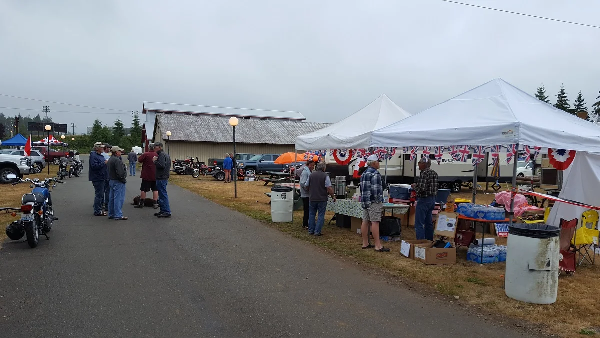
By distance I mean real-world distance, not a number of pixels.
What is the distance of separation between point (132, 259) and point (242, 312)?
116 inches

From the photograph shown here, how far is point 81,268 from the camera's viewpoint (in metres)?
6.06

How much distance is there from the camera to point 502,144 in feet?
21.2

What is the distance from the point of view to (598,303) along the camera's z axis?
5.15m

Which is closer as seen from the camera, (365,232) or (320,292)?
(320,292)

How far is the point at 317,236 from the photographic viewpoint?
8883mm

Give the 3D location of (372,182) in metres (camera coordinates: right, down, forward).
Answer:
(1.33, 0.25, 7.45)

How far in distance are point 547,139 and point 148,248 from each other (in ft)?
22.8

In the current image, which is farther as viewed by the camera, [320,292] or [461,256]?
[461,256]

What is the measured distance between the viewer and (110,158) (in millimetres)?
10234

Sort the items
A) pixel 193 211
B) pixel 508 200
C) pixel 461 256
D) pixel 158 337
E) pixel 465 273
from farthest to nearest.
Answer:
pixel 193 211 > pixel 508 200 > pixel 461 256 > pixel 465 273 > pixel 158 337

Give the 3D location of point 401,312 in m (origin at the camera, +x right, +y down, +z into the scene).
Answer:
(1.16, 1.64, 4.68)

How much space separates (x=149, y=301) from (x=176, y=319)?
26.4 inches

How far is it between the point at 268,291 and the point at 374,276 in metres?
1.76

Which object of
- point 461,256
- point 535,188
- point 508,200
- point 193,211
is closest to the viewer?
point 461,256

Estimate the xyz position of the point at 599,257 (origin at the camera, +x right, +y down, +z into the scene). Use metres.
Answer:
(5.64, 1.66, 7.68)

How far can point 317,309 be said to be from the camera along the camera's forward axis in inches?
184

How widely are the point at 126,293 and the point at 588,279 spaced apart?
655 centimetres

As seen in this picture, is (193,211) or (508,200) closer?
(508,200)

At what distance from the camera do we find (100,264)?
6.30 metres

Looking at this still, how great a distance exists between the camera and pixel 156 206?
483 inches

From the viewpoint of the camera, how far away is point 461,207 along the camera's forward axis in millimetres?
7402

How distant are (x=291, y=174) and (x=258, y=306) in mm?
17208
